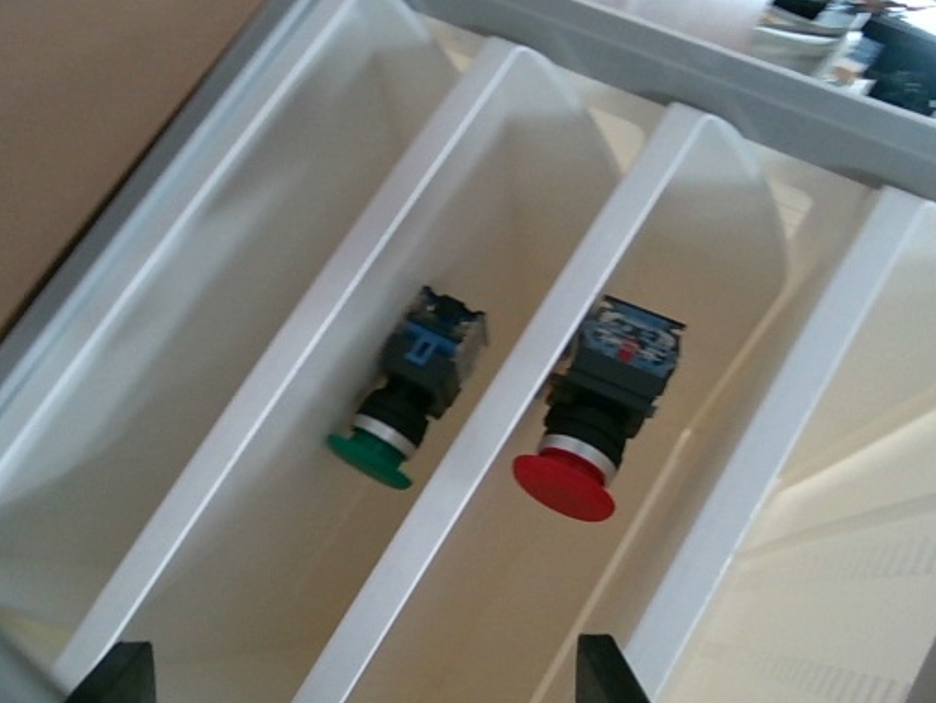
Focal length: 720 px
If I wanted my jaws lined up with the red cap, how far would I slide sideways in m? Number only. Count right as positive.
0.061
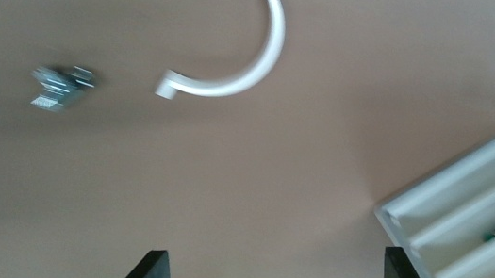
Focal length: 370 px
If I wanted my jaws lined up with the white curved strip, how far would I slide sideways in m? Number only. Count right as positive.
-0.065
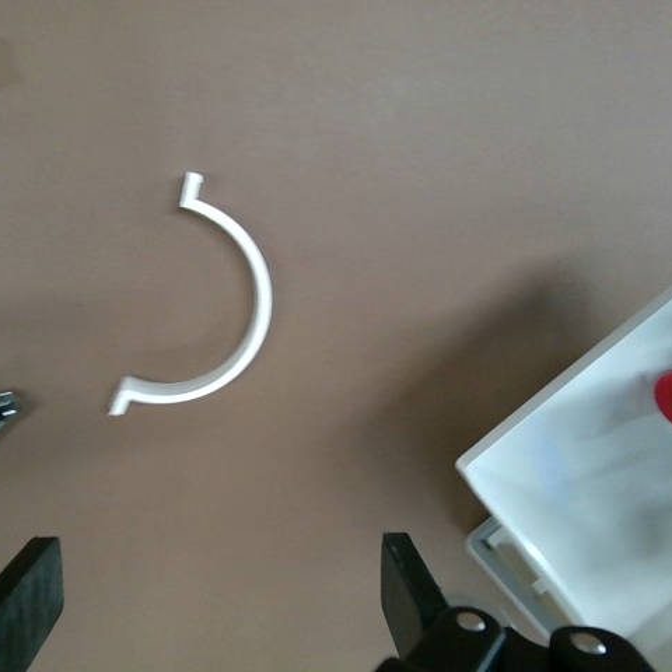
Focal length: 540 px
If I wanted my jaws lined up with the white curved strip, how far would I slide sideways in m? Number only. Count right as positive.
-0.086
